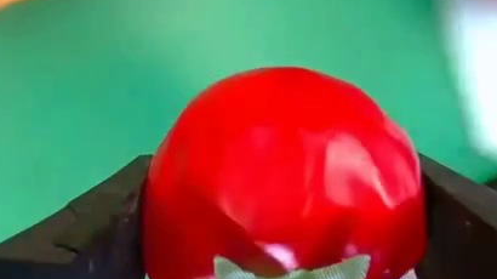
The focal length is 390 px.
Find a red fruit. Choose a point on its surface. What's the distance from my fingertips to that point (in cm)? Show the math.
Where the fingertips would meet: pixel (262, 179), depth ≈ 10.9 cm
Red fruit: pixel (283, 191), depth ≈ 7.0 cm
Forward = object depth - fingertip depth = 7.0 - 10.9 = -3.9 cm
Right of the fingertips ≈ 0.0 cm
Down from the fingertips ≈ -0.4 cm
Distance = √(forward² + right² + down²) = √((-3.9)² + 0.0² + (-0.4)²) = 3.9 cm
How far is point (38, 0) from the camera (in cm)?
20.1
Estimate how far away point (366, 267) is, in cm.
7.1
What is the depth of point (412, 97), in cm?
25.4
